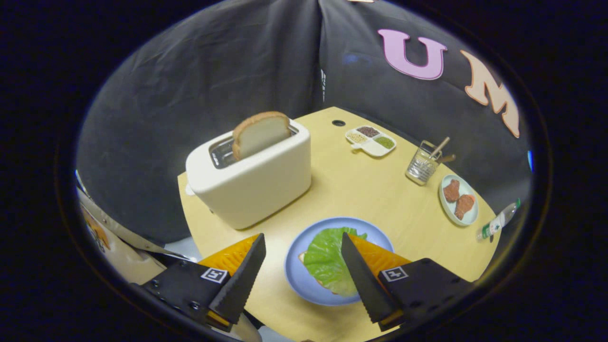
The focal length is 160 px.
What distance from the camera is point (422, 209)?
0.32 metres

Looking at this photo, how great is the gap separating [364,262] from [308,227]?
7.31 inches

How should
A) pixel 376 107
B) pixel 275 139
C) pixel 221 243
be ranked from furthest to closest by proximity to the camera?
1. pixel 376 107
2. pixel 221 243
3. pixel 275 139

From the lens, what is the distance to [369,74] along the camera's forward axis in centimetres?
49.2

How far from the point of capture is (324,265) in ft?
0.74

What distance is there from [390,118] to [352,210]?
536 millimetres

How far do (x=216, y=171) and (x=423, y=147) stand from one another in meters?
0.52

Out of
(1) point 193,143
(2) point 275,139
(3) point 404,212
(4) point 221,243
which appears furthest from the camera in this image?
(1) point 193,143

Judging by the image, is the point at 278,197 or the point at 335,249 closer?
the point at 335,249

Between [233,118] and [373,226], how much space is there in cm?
69.0

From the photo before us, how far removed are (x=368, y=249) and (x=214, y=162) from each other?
0.734ft

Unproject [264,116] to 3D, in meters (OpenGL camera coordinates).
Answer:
(-0.056, 0.090, -0.181)

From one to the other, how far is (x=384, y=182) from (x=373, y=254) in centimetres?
32.9

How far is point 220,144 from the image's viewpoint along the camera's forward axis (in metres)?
0.23

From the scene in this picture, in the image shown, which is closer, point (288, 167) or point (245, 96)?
point (288, 167)

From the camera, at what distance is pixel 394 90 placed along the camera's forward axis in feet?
1.54

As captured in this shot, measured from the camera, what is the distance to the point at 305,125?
0.57m

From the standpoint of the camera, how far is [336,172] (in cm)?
40.6

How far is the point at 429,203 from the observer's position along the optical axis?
1.071 ft

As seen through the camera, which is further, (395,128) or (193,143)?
(395,128)

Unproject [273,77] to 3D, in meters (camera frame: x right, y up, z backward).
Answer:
(-0.157, 0.523, -0.556)

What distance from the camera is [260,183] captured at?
227 mm

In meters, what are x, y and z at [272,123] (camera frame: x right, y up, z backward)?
(-0.047, 0.083, -0.195)
